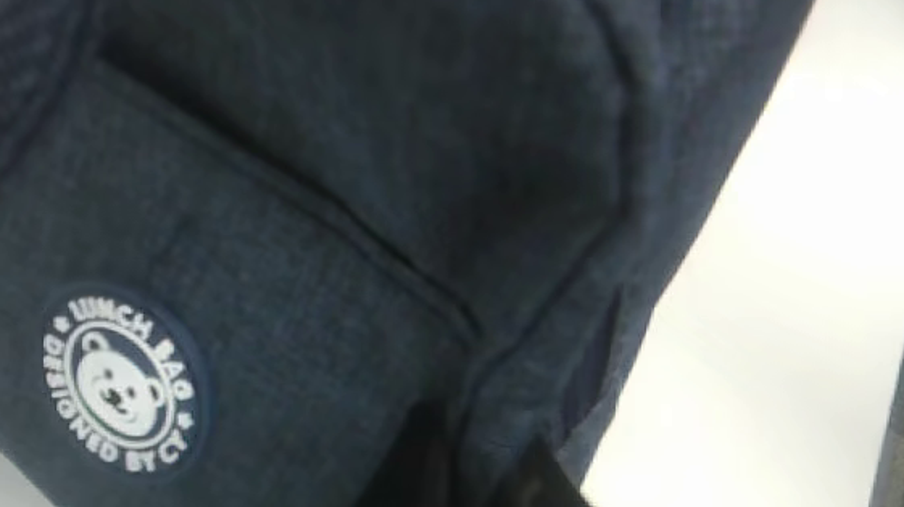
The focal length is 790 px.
If the hand keeps moving straight where it points, how far until the fingertips are level with the round white bear logo? A rough figure will do. Answer in a sentence.
Answer: The round white bear logo lies ahead of the gripper tips, along the gripper axis, by 1 centimeter.
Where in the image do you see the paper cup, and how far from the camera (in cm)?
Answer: I don't see any paper cup in this image.
